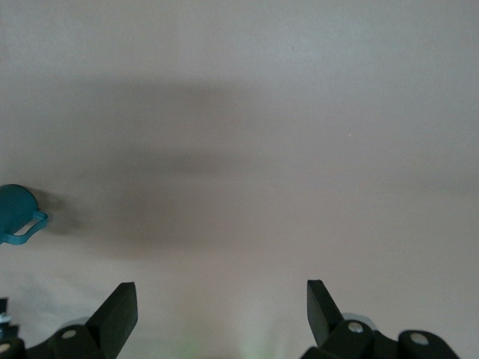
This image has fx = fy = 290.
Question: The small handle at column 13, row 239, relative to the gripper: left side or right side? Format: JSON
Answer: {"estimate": "left"}

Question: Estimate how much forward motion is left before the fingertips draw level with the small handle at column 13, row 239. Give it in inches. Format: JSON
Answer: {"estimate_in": 10.4}

